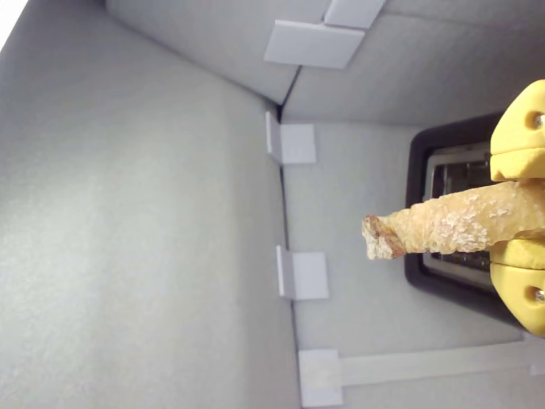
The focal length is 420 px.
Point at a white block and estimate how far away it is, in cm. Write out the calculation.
Pixel: (304, 44)
Endpoints: (269, 40), (355, 49)
Apparent size = √((355 − 269)² + (49 − 40)²) = 86 px
True size ≈ 12.8 cm
Depth = focal length × true size ÷ apparent size = 420 × 12.8 ÷ 86 = 62.5 cm
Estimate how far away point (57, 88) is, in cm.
45.8
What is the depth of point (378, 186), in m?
0.790
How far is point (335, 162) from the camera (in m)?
0.792
